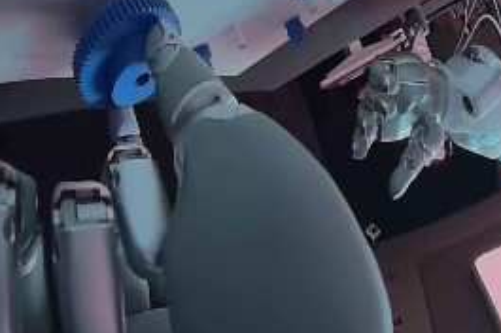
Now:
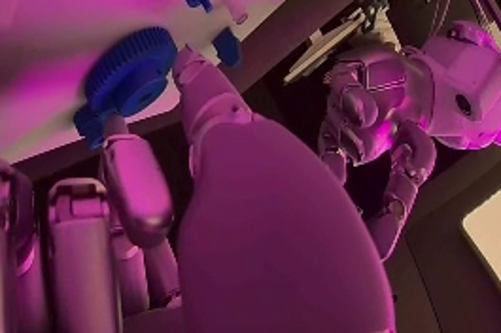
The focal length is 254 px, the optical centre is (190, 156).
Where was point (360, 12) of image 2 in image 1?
[401, 31]
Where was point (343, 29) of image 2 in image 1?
[382, 45]
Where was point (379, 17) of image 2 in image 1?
[418, 40]
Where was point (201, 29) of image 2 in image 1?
[283, 12]
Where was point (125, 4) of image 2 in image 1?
out of view
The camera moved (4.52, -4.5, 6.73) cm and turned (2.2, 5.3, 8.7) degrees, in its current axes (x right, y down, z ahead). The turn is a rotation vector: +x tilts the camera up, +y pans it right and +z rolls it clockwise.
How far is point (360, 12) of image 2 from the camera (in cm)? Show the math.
In image 1: (401, 31)
Lens distortion: too large to triangulate
Estimated depth ≈ 121.0 cm
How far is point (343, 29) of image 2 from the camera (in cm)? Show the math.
In image 1: (382, 45)
Lens distortion: too large to triangulate
Estimated depth ≈ 120.3 cm
